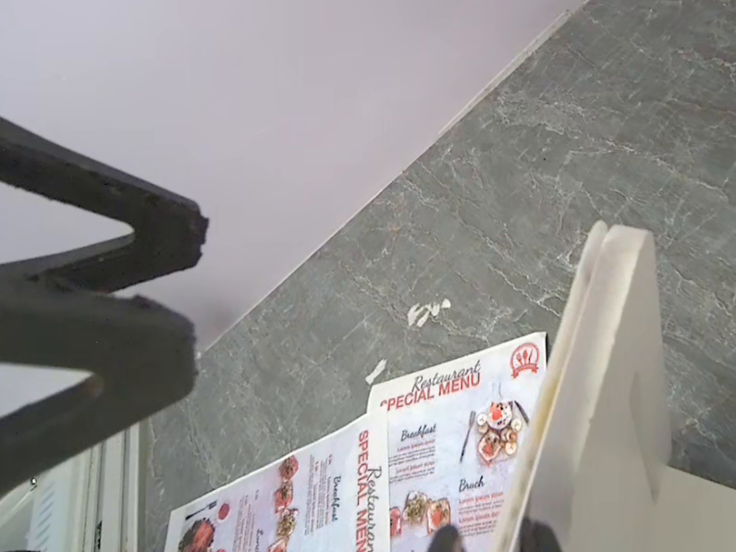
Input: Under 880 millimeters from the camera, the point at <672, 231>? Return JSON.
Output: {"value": true}
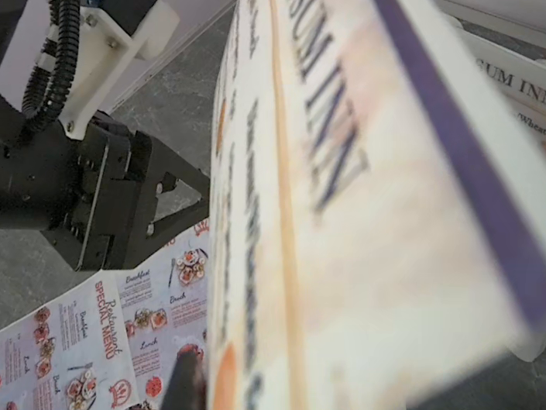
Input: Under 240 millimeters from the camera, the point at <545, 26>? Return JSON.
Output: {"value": false}
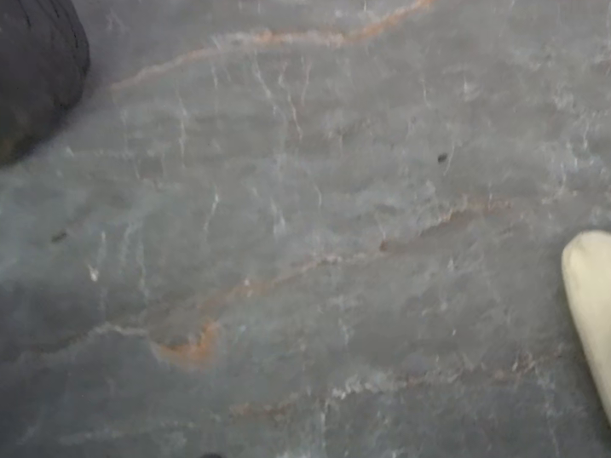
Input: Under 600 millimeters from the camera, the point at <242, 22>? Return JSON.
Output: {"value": true}
